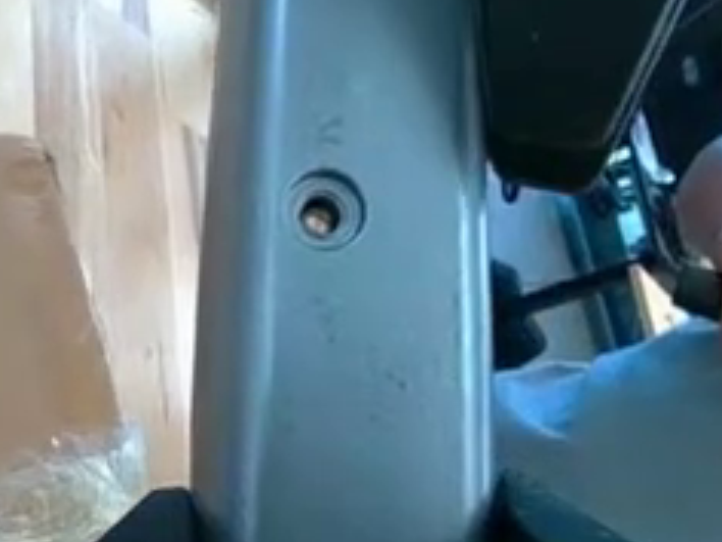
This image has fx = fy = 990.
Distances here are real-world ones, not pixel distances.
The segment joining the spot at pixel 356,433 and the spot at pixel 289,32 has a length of 4.1 centimeters.
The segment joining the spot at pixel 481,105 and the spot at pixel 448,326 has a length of 2.4 centimeters.
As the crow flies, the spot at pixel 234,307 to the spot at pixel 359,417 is 1.7 centimeters.
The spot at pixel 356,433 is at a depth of 9.7 centimeters.
